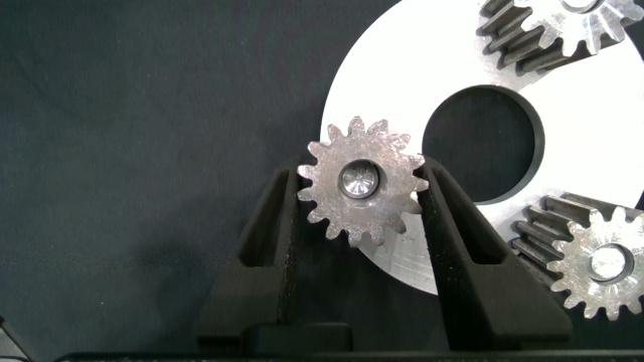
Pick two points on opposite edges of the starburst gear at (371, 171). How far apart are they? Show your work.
Actual size: about 3.5 cm
Edge pixels: (327, 218), (406, 135)
Size in the image = sqrt((406 - 327)^2 + (218 - 135)^2) = 115 px
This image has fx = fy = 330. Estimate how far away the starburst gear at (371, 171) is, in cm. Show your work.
Depth = focal length * actual size / size in the image = 330 * 3.5 / 115 = 10.0 cm
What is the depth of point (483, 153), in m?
0.14
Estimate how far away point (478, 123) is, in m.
0.14
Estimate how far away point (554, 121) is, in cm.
13.3
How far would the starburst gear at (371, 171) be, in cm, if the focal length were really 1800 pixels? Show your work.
Depth = focal length * actual size / size in the image = 1800 * 3.5 / 115 = 54.8 cm
